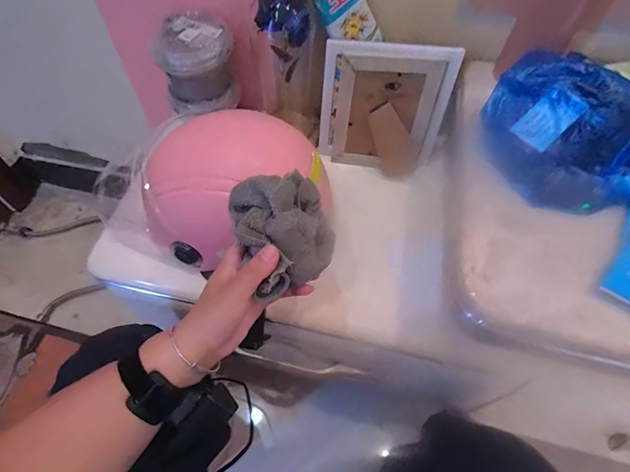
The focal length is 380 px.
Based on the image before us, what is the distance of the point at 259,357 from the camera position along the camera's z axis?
543 millimetres

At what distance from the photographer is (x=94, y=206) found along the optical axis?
962 millimetres

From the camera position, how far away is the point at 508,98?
1.305 feet

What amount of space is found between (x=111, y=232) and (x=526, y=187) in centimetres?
49.2

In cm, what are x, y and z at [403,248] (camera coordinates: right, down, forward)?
(11.4, 1.7, 51.4)

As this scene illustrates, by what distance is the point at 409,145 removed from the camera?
56.6 centimetres

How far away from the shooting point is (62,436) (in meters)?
0.287

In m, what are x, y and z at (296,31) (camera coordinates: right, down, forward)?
(-0.025, -0.260, 0.478)

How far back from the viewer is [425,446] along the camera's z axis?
432 mm

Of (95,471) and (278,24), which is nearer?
(95,471)

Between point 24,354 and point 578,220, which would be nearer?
point 578,220

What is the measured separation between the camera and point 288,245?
0.320 metres

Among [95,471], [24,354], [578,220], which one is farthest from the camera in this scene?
[24,354]

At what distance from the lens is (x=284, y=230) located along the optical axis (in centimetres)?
31.4

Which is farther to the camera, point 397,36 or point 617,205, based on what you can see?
point 397,36

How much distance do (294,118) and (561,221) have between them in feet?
1.248

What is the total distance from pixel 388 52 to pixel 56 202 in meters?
0.921

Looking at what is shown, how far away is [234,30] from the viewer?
0.516m

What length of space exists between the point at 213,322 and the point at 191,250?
0.187 meters

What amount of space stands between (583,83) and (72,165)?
1000 mm

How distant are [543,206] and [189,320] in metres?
0.348

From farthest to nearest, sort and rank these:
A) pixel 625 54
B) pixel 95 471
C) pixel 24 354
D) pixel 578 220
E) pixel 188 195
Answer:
pixel 24 354 > pixel 625 54 > pixel 188 195 > pixel 578 220 > pixel 95 471

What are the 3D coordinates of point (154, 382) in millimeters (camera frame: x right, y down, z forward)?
(-132, 121, 298)
